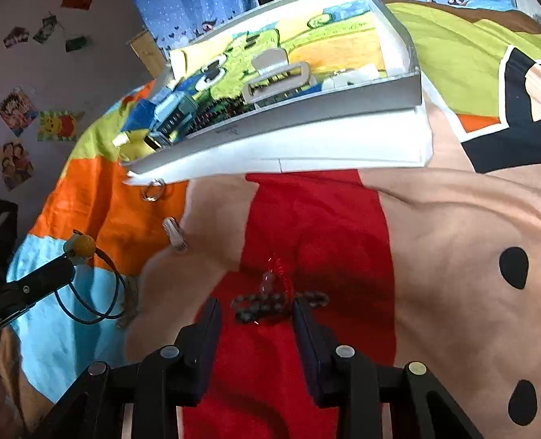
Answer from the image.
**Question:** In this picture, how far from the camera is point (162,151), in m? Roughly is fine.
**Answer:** Approximately 0.25 m.

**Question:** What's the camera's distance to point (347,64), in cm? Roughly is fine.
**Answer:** Approximately 20 cm.

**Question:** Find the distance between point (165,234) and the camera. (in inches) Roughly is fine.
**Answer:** Approximately 10 in.

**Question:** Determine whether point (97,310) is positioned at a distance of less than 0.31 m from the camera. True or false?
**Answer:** True.

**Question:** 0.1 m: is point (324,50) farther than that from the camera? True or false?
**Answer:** True.

